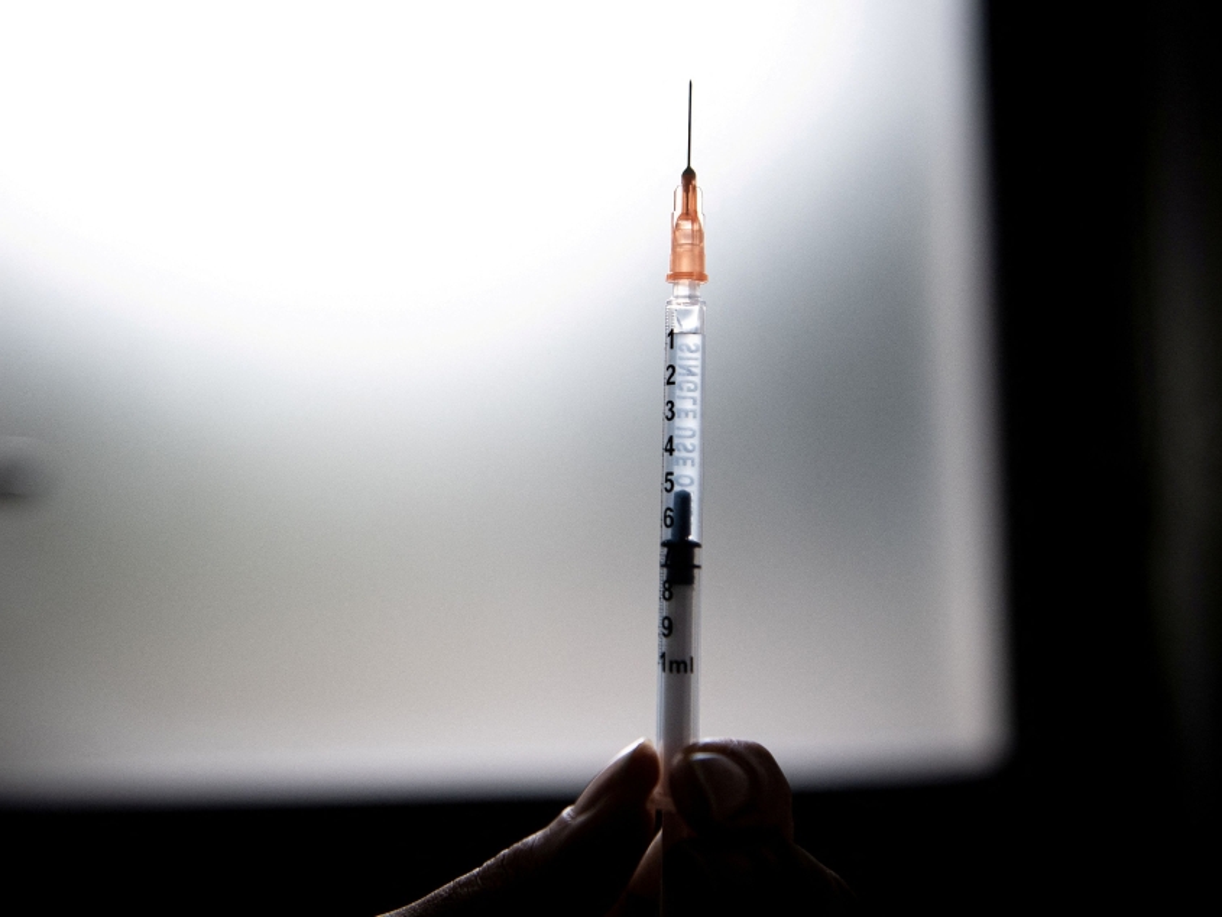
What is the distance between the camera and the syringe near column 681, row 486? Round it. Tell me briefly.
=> The range from the camera to the syringe near column 681, row 486 is 20 cm.
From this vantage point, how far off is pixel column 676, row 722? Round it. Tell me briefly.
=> The camera is separated from pixel column 676, row 722 by 19 cm.
